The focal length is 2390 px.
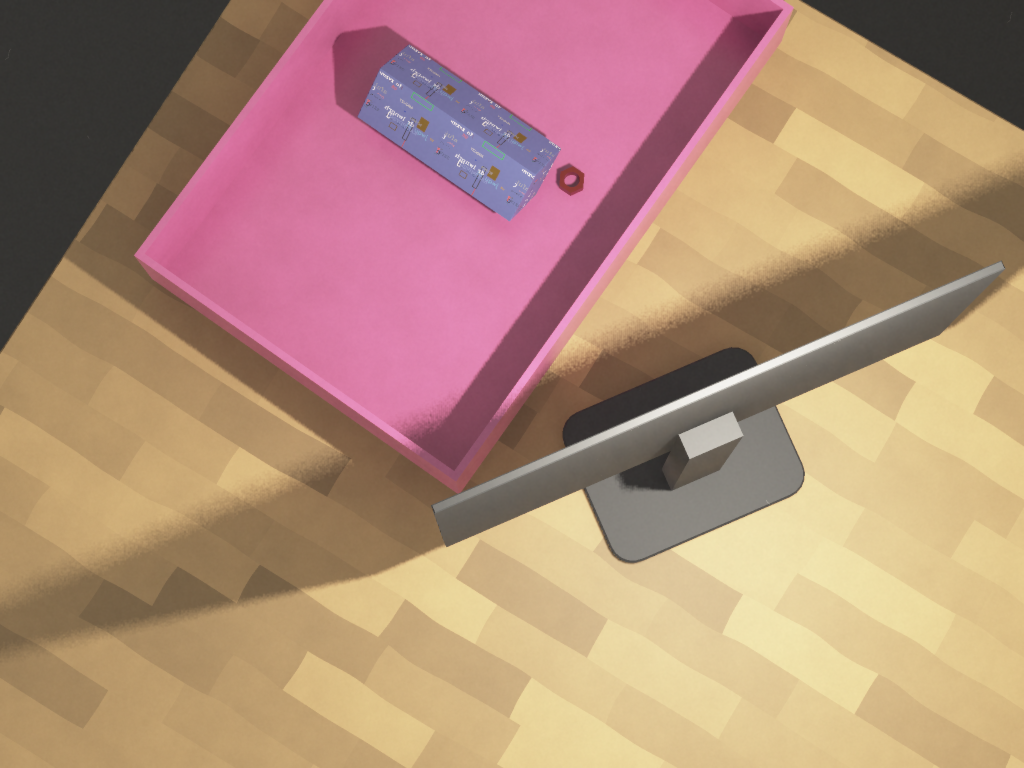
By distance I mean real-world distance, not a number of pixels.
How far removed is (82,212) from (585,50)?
39.34 inches

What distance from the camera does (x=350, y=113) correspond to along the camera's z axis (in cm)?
256.1

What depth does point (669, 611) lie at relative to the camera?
2481mm

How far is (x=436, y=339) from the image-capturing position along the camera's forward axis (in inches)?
99.33

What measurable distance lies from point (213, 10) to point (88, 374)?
0.97 meters

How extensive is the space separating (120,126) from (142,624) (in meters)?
1.05

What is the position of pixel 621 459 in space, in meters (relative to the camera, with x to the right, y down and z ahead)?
(0.103, 0.071, 2.241)

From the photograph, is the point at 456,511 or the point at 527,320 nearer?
the point at 456,511

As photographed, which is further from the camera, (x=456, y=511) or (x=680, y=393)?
(x=680, y=393)

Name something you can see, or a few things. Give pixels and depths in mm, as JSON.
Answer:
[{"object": "box", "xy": [458, 132], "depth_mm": 2469}]

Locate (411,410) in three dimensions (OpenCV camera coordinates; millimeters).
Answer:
(-106, 28, 2511)

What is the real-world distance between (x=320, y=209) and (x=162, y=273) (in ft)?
0.69

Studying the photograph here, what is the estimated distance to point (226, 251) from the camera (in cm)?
253.8

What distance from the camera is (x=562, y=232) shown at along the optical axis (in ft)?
8.33

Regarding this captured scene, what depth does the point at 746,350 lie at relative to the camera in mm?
2523

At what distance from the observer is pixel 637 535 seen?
2483mm

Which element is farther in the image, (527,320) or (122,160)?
(122,160)

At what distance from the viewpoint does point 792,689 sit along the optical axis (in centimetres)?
246.8
